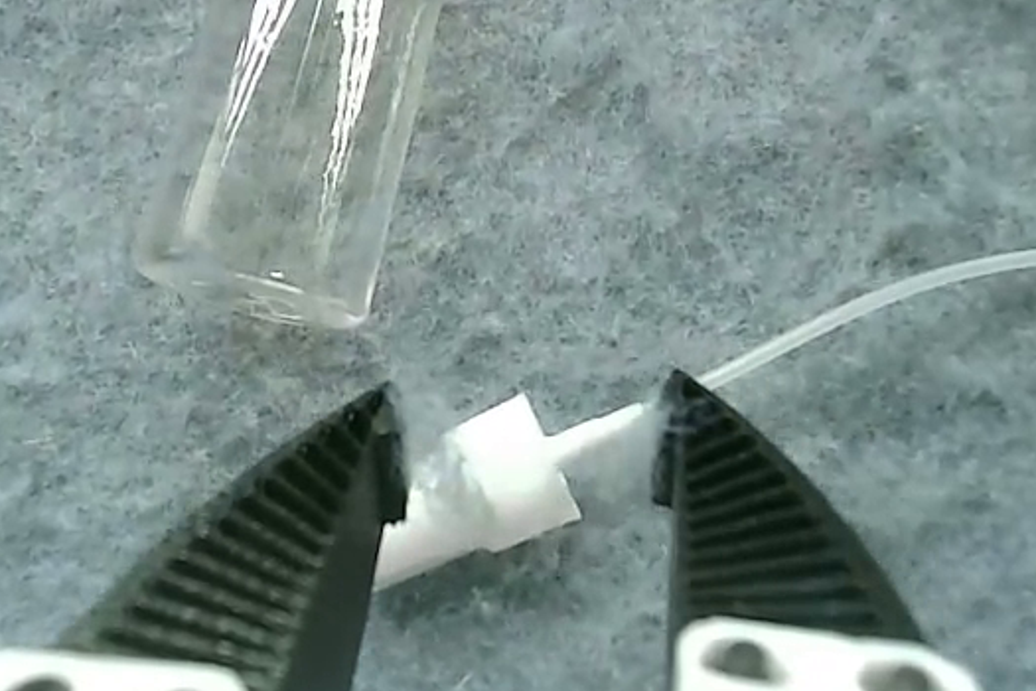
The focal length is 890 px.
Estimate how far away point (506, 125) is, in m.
0.181
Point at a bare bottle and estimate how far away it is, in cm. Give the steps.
Location: (265, 222)
Edge pixels: (203, 28), (422, 82)
Size in the image = sqrt((422 - 203)**2 + (82 - 28)**2) = 226 px
Actual size ~ 5.0 cm
Depth = focal length * actual size / size in the image = 890 * 5.0 / 226 = 19.7 cm
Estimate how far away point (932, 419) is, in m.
0.159
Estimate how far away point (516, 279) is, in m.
0.173
